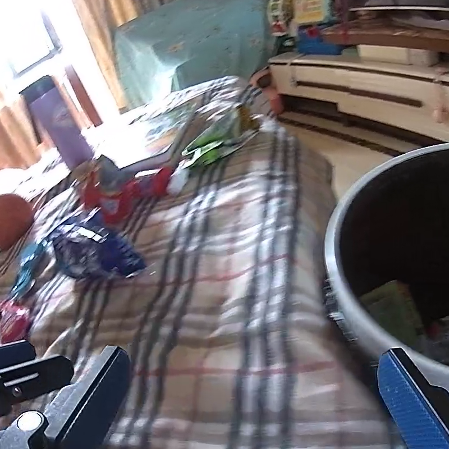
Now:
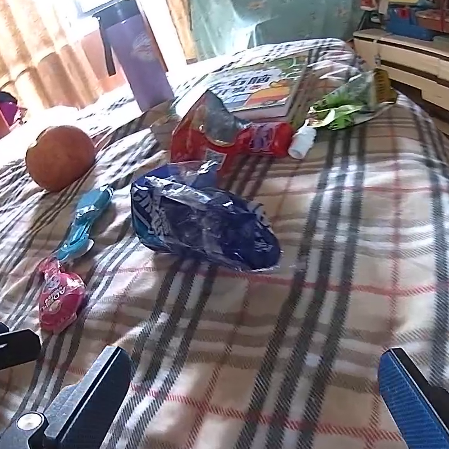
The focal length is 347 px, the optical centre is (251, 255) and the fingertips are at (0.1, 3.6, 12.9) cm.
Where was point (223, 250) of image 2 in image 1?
[102, 266]
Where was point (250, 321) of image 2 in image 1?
[131, 314]
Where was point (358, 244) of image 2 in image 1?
[204, 249]
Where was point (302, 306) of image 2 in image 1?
[163, 298]
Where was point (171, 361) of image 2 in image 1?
[85, 350]
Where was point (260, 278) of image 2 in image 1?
[139, 284]
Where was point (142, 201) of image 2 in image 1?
[57, 245]
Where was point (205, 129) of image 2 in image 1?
[102, 184]
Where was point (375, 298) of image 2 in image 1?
[212, 284]
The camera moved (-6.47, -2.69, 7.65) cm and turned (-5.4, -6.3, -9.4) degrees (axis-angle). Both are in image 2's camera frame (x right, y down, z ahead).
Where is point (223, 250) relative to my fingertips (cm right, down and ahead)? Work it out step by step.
Same point in image 1: (102, 266)
Lens distortion: too large to triangulate
Depth: about 16.0 cm
Right of the camera = (x - centre x) * depth / focal length = (223 - 251) * 16.0 / 347 = -1.3 cm
Down from the camera = (y - centre y) * depth / focal length = (250 - 255) * 16.0 / 347 = -0.2 cm
Offset = (right, down, depth) - fingertips = (-1.3, -0.2, 16.0) - (0.1, 3.6, 12.9) = (-1.4, -3.8, 3.1) cm
Between the fingers? no
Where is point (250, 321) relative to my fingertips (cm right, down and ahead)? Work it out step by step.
Same point in image 1: (131, 314)
Lens distortion: too large to triangulate
Depth: about 17.7 cm
Right of the camera = (x - centre x) * depth / focal length = (250 - 251) * 17.7 / 347 = -0.1 cm
Down from the camera = (y - centre y) * depth / focal length = (321 - 255) * 17.7 / 347 = 3.4 cm
Offset = (right, down, depth) - fingertips = (-0.1, 3.4, 17.7) - (0.1, 3.6, 12.9) = (-0.2, -0.2, 4.8) cm
Between the fingers? no
